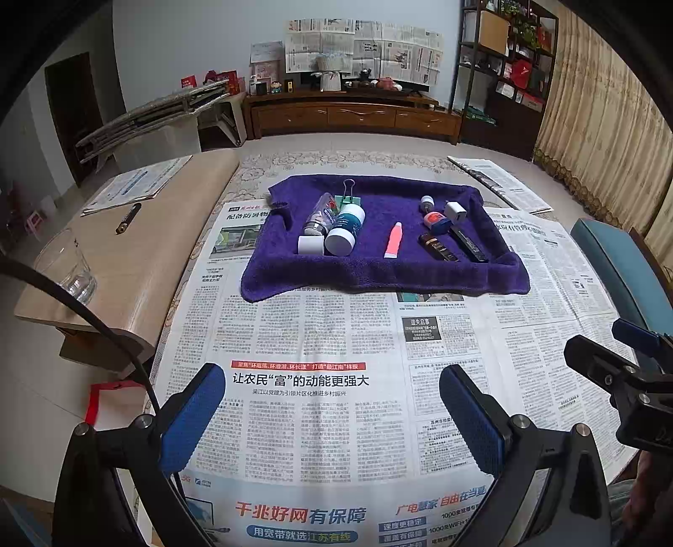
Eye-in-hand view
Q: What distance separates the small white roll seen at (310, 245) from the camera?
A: The small white roll seen at (310, 245) appears at a camera distance of 11.9 inches.
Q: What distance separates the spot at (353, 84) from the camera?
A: The spot at (353, 84) appears at a camera distance of 59.2 inches.
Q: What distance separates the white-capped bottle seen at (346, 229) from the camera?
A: The white-capped bottle seen at (346, 229) appears at a camera distance of 12.0 inches.
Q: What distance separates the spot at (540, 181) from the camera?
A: The spot at (540, 181) appears at a camera distance of 63.3 inches.
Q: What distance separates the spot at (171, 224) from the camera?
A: The spot at (171, 224) appears at a camera distance of 12.6 inches.
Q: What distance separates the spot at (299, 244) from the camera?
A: The spot at (299, 244) appears at a camera distance of 11.9 inches.
